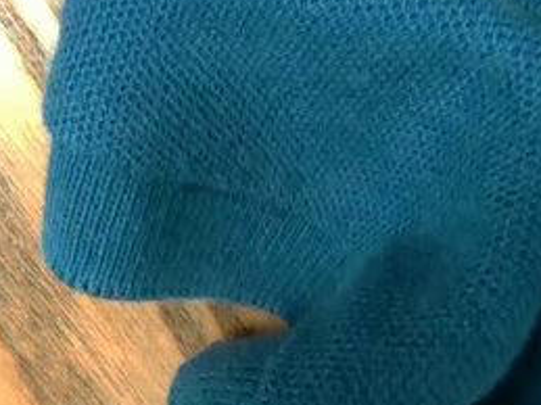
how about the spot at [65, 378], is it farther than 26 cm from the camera no
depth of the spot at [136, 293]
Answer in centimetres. about 9.7 cm
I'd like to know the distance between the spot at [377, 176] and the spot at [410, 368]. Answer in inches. about 1.1 in
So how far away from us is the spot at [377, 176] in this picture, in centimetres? about 9.2 cm
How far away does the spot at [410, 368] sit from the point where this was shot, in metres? about 0.078 m
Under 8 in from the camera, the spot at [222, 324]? yes
